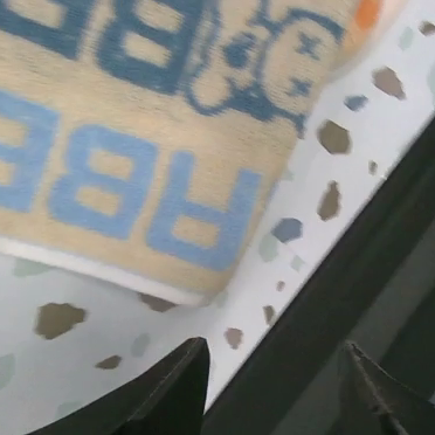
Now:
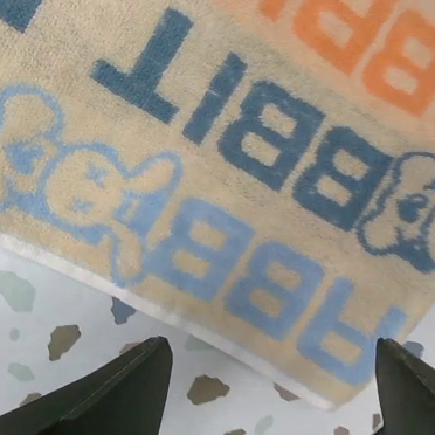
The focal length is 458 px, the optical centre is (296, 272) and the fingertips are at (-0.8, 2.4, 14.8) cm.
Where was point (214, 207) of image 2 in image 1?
out of view
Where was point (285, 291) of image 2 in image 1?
[119, 182]
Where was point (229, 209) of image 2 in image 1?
[17, 92]
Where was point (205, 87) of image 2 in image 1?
out of view
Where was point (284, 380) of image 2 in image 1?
[147, 286]
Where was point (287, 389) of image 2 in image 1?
[153, 296]
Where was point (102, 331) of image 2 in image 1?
out of view
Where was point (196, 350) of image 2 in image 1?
[31, 275]
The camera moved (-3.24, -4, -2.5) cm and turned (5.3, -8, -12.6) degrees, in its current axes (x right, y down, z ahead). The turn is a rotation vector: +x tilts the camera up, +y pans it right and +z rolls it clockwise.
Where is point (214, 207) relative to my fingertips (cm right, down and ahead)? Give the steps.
Same point in image 1: out of view, so can't triangulate
Depth: about 20.6 cm
Right of the camera = (x - centre x) * depth / focal length = (214 - 296) * 20.6 / 458 = -3.7 cm
Down from the camera = (y - centre y) * depth / focal length = (207 - 272) * 20.6 / 458 = -2.9 cm
From the fingertips = (right, down, depth) - fingertips = (-3.7, -2.9, 20.6) - (-0.8, 2.4, 14.8) = (-2.9, -5.3, 5.8) cm
Between the fingers? no
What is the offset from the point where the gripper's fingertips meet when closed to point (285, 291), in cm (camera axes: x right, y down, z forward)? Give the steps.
Same point in image 1: (119, 182)
Lens distortion: small
Corrected for the turn = (119, 182) rotated by (-5.3, 8, 12.6) degrees = (209, 200)
Parallax in y = 200 - 291 = -91 px
Pixels from centre = 200 - 272 = -72 px
Depth = (focal length * move down - pixels from centre * move ahead) / parallax = (458 * (-4) - (-72) * (-2.5)) / (-91) = (-1832 - 180) / (-91) = -2012 / (-91) = 22.1 cm
Right of the camera = (x - centre x) * depth / focal length = (285 - 296) * 22.1 / 458 = -0.5 cm
Down from the camera = (y - centre y) * depth / focal length = (291 - 272) * 22.1 / 458 = 0.9 cm
From the fingertips = (right, down, depth) - fingertips = (-0.5, 0.9, 22.1) - (-0.8, 2.4, 14.8) = (0.3, -1.5, 7.3) cm
Between the fingers? no
